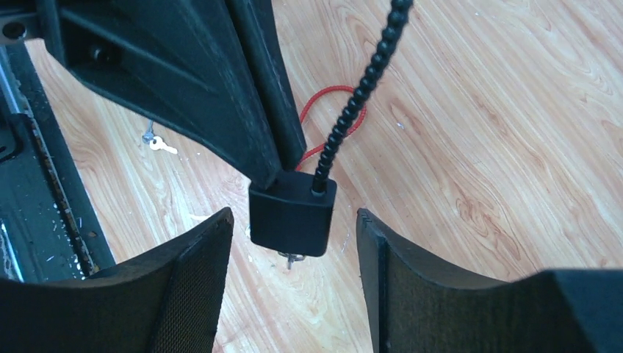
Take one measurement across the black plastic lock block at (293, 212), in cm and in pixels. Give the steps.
Real size ≈ 3.2 cm
Edges: (249, 205), (331, 218)
Size in pixels = √((331 − 249)² + (218 − 205)²) = 83 px
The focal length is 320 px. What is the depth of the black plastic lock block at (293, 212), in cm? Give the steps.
Distance = focal length × real size ÷ size in pixels = 320 × 3.2 ÷ 83 = 12.3 cm
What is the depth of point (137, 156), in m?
0.372
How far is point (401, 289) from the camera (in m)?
0.080
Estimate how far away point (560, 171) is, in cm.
32.6
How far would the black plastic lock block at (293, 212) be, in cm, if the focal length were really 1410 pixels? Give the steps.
Distance = focal length × real size ÷ size in pixels = 1410 × 3.2 ÷ 83 = 54.4 cm
